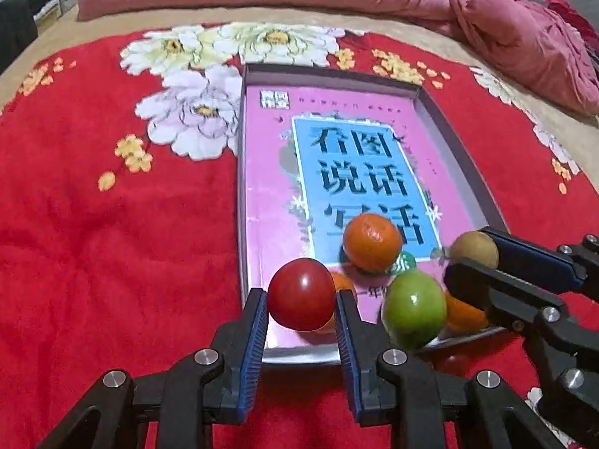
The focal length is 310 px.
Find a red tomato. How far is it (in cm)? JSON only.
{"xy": [300, 299], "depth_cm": 11.1}
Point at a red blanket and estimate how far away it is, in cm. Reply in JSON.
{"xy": [85, 254], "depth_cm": 19.3}
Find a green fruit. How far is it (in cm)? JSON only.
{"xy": [414, 306], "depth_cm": 17.4}
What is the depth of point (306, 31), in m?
0.418
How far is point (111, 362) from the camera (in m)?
0.152
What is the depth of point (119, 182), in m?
0.226
